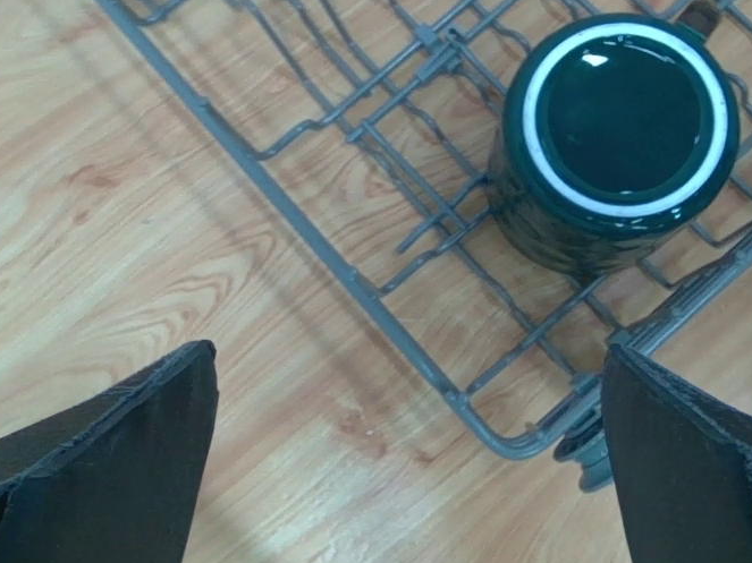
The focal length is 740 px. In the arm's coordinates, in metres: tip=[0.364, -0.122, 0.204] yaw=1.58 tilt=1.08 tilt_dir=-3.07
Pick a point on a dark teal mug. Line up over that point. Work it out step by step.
Dark teal mug: at (622, 131)
Going straight down, the gripper lands at: (456, 399)
Error right in the image: about 0.062 m
Error up in the image: about 0.088 m
Image right, in the arm's axes = (cos(yaw), sin(yaw)) = (cos(1.58), sin(1.58)) = (-0.009, 1.000)
Image up, in the arm's axes = (-sin(yaw), cos(yaw)) = (-1.000, -0.009)
Move = error right * image right + error up * image up = 0.062 * (-0.009, 1.000) + 0.088 * (-1.000, -0.009) = (-0.089, 0.061) m
New position = tip + move = (0.364, -0.122) + (-0.089, 0.061) = (0.275, -0.061) m
Distance to move = sqrt((-0.089)^2 + 0.061^2) = 0.108 m
Already lined up (within 0.02 m)? 0.108 >= 0.02, so no
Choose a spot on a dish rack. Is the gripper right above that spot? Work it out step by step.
Dish rack: at (357, 287)
Going straight down, the gripper lands at: (456, 399)
Error right in the image: about -0.044 m
Error up in the image: about 0.048 m
Image right, in the arm's axes = (cos(yaw), sin(yaw)) = (cos(1.58), sin(1.58)) = (-0.009, 1.000)
Image up, in the arm's axes = (-sin(yaw), cos(yaw)) = (-1.000, -0.009)
Move = error right * image right + error up * image up = -0.044 * (-0.009, 1.000) + 0.048 * (-1.000, -0.009) = (-0.048, -0.044) m
New position = tip + move = (0.364, -0.122) + (-0.048, -0.044) = (0.316, -0.166) m
Distance to move = sqrt((-0.048)^2 + (-0.044)^2) = 0.065 m
Lined up (within 0.02 m)? 0.065 >= 0.02, so no
